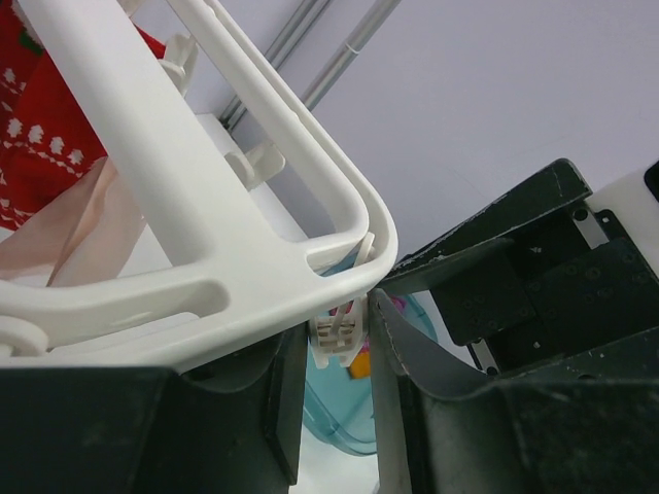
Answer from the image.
Operator: Judge whether the spot at pixel (x=354, y=84) lies more than 2 m away from the camera. Answer in JSON.
Robot: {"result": false}
Operator: I want to know how far the spot at pixel (x=482, y=164) is from the spot at pixel (x=419, y=32). Measure in metres. Answer in JSON.
Robot: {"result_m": 0.239}
Operator: Which is more close to camera, the spot at pixel (x=522, y=361) or the spot at pixel (x=419, y=32)? Answer in JSON.
Robot: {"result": "spot at pixel (x=522, y=361)"}
